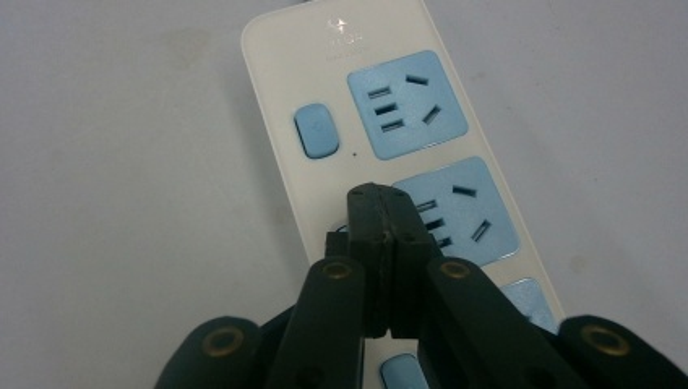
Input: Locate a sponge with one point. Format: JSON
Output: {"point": null}
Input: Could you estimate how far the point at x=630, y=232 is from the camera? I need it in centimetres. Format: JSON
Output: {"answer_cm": 14.2}
